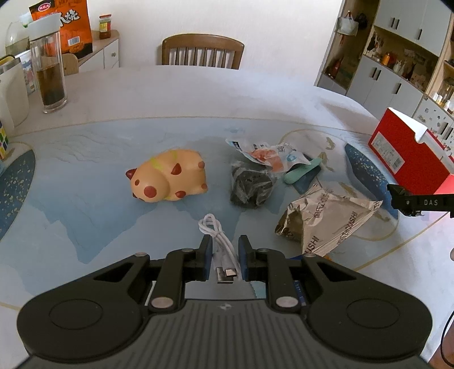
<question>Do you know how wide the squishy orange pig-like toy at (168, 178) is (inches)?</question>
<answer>About 1.9 inches</answer>
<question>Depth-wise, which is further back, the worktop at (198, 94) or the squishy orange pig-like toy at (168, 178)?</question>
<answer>The worktop</answer>
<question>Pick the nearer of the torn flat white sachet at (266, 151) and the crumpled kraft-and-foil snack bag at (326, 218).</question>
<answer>The crumpled kraft-and-foil snack bag</answer>
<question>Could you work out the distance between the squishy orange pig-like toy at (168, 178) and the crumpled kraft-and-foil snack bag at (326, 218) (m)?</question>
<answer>About 0.148 metres</answer>
